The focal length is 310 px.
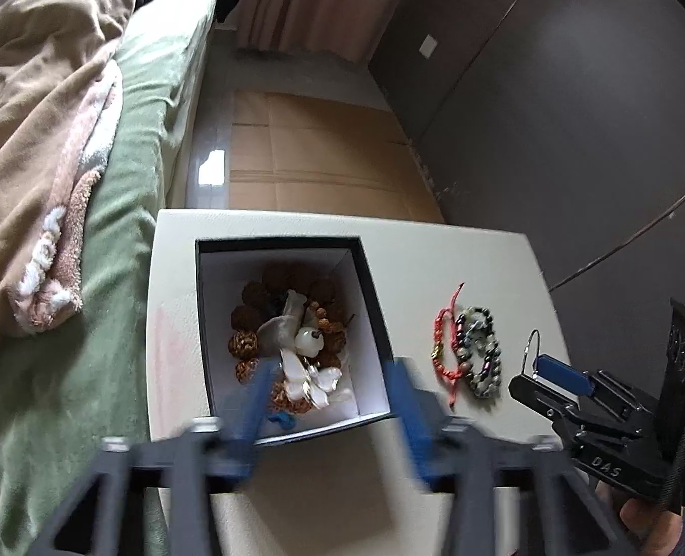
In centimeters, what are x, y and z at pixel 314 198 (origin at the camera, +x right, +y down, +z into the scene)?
(-7.9, -22.6, 86.5)

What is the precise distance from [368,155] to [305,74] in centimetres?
57.0

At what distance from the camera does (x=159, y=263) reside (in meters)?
0.20

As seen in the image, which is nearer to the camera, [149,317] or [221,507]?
[221,507]

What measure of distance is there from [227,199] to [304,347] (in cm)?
69.8

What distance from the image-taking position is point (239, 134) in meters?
0.89

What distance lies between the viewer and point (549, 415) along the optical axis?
0.16 meters

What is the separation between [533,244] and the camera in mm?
699

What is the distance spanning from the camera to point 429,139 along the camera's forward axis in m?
1.05

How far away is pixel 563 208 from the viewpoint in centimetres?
60.4

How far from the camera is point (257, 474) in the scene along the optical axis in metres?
0.17

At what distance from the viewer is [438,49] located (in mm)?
920

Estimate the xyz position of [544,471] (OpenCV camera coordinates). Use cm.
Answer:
(5.3, 4.9, 5.6)

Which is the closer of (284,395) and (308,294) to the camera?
(284,395)

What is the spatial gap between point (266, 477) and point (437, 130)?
114.5 centimetres

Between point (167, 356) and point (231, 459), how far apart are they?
14.0cm

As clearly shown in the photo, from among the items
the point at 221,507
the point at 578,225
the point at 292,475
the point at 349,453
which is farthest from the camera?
the point at 578,225
